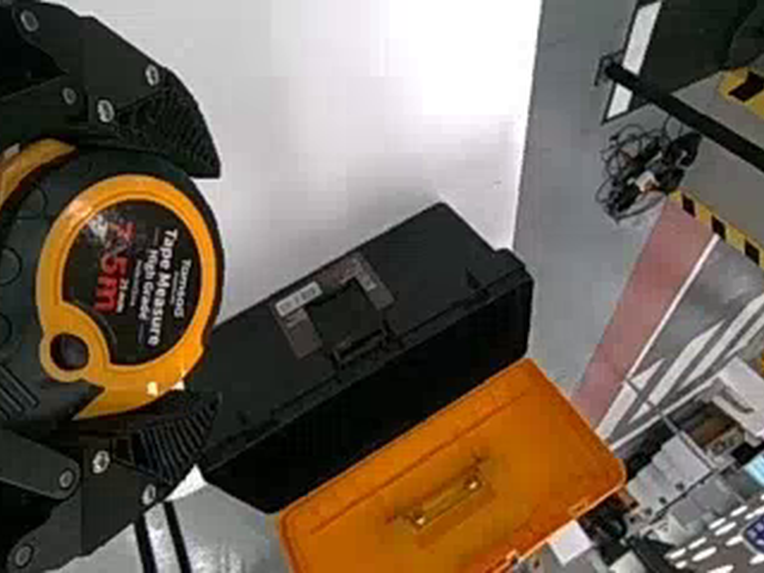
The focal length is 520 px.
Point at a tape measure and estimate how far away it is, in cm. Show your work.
Pixel: (111, 256)
Edges: (84, 152), (111, 413)
Span in pixels = √((111 - 84)² + (413 - 152)²) = 262 px
Actual span ≈ 6.9 cm
Depth = focal length × actual span / span in pixels = 520 × 6.9 / 262 = 13.7 cm
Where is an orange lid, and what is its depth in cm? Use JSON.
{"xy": [454, 500], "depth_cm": 59.1}
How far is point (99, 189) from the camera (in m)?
0.13
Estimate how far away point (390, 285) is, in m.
0.53
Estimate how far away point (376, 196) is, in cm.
53.5
